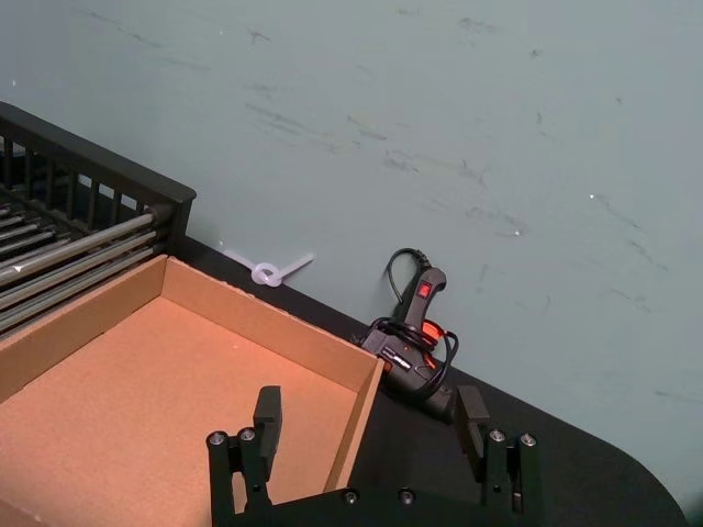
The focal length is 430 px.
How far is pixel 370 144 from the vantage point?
1.226 feet

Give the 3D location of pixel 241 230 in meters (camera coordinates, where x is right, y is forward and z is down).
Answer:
(-0.117, 0.448, -0.041)

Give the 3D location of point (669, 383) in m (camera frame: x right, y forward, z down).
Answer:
(0.270, 0.367, 0.097)

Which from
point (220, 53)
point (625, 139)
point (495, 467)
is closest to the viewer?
point (495, 467)

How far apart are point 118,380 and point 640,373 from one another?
413 millimetres

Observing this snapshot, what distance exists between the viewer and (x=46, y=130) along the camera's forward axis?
0.367m

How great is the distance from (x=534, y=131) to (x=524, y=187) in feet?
0.142

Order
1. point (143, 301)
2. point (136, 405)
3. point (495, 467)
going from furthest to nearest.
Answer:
point (143, 301)
point (136, 405)
point (495, 467)

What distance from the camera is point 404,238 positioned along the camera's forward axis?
1.292ft

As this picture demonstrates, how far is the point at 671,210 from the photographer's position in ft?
1.048

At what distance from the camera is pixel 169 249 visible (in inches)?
13.98

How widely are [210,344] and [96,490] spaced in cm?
13.3

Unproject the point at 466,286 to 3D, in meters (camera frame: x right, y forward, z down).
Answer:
(0.101, 0.392, 0.015)

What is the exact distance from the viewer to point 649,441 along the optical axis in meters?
0.391

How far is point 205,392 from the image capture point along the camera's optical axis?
0.297 m

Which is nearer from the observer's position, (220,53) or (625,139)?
(625,139)

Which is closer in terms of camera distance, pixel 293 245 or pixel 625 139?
pixel 625 139

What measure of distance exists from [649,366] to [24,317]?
0.461m

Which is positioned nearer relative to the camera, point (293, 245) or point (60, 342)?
point (60, 342)

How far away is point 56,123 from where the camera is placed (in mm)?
480

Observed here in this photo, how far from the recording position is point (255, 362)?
1.114ft

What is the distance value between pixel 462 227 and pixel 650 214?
0.140m
